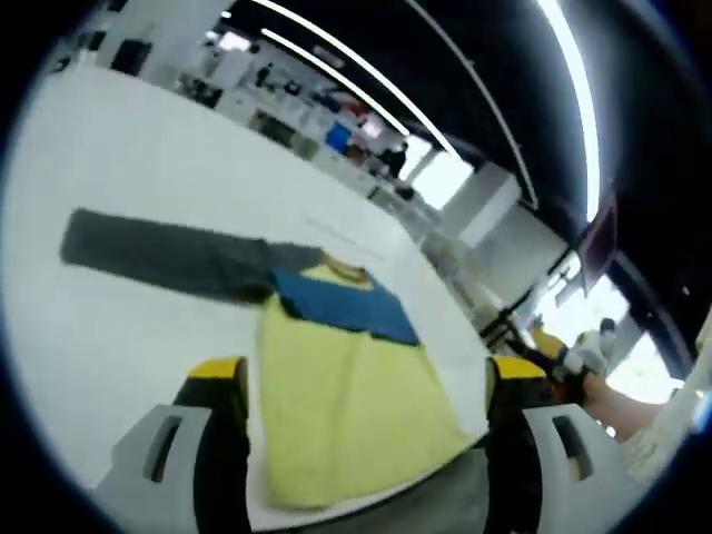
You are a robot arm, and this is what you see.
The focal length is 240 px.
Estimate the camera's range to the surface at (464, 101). Approx. 3.336 meters
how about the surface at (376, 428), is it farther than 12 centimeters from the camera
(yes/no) Yes
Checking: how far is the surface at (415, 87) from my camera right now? Approx. 3.995 meters
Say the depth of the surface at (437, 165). Approx. 6.736 meters
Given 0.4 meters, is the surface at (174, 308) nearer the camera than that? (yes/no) Yes
